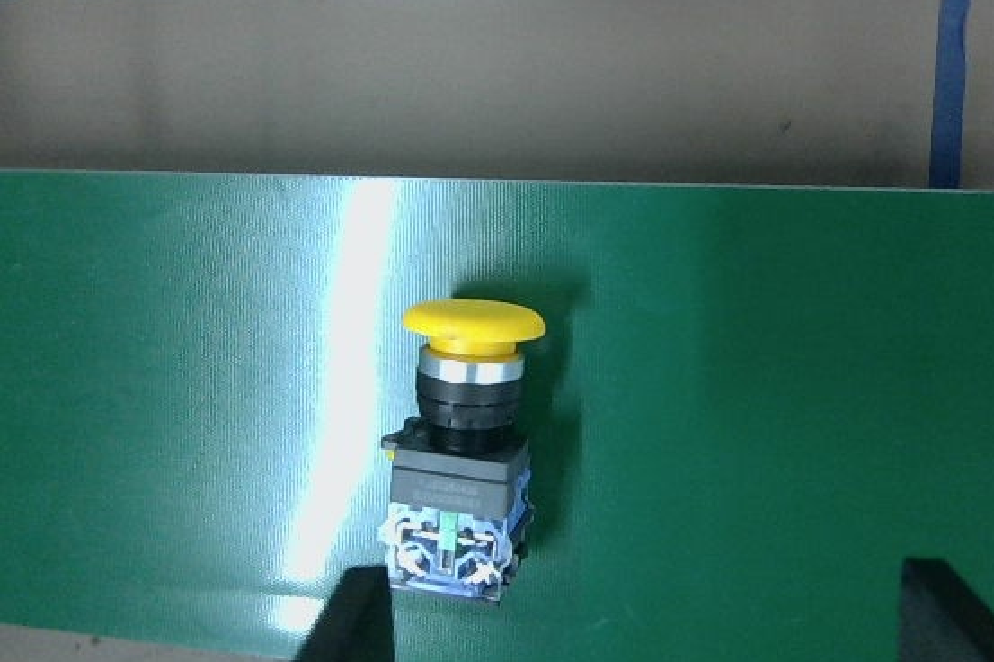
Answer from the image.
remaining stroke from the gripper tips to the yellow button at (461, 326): 3 in.
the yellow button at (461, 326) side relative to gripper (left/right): Left.
